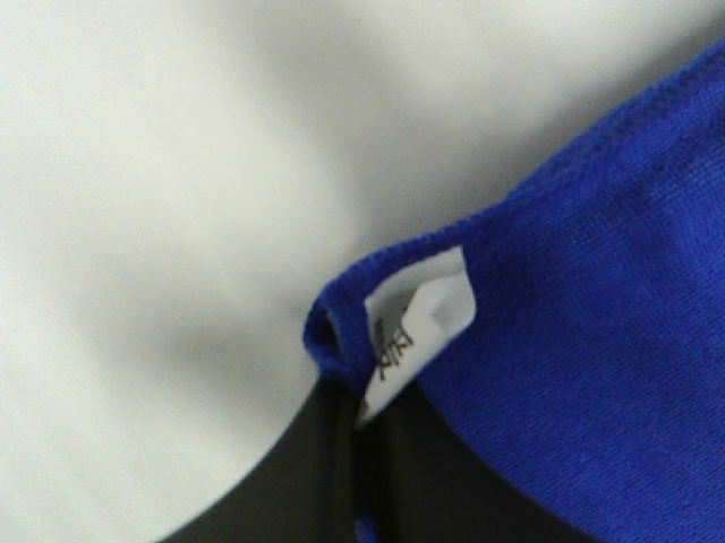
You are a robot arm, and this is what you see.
1. Camera distance of the surface at (x=500, y=390)? Report lengths in millimetres. Reply in plain English.
That's 135 millimetres.
2. Estimate how far the surface at (x=293, y=113) lies from the surface at (x=500, y=390) in the physical scene. Report lengths in millimetres. Reply in plain English.
Around 87 millimetres.
3. Depth estimate for the surface at (x=284, y=477), please. Report lengths in millimetres. Reply in plain English.
Approximately 73 millimetres.
